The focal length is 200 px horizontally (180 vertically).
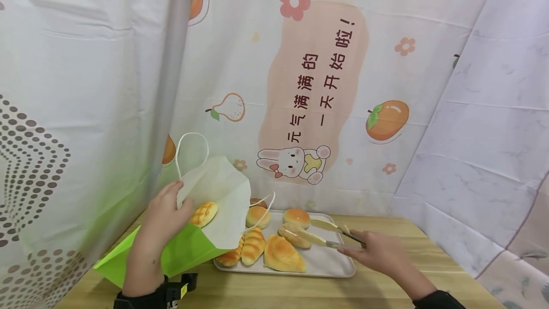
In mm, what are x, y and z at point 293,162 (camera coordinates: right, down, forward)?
(80, 32, 691)

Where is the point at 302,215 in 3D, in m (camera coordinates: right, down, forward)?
(0.108, 0.234, 0.680)

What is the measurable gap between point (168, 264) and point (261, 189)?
15.27 inches

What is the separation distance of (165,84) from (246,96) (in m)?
0.229

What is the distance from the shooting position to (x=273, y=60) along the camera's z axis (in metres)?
0.557

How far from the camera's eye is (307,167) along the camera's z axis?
2.265 feet

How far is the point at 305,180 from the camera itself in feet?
2.346

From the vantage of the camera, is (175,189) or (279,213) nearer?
(175,189)

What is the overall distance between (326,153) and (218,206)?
15.77 inches

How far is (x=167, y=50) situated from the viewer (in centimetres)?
52.5

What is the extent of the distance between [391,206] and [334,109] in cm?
48.6

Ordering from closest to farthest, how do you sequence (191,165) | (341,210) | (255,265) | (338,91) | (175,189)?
(175,189) < (255,265) < (338,91) < (191,165) < (341,210)

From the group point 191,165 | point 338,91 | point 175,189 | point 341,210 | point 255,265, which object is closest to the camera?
point 175,189

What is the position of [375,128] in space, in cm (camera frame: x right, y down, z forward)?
(34.1, -9.2, 65.2)

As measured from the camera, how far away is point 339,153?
2.208 feet

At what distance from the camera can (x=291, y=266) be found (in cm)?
51.0

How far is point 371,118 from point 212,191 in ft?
1.873

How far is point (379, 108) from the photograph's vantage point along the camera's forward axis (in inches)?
24.71

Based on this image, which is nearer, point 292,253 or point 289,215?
point 292,253

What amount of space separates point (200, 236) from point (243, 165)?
0.338 meters

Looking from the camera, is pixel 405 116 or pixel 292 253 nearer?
pixel 292 253

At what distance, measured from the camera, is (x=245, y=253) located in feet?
1.739

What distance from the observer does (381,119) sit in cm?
64.1
